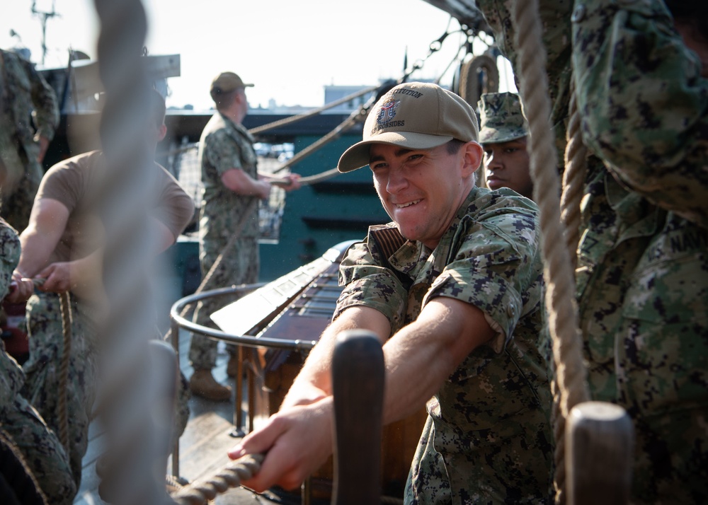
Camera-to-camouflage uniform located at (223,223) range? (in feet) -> 15.1ft from the camera.
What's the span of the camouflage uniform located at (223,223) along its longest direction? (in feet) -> 4.0ft end to end.
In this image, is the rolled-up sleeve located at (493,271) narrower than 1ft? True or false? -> True
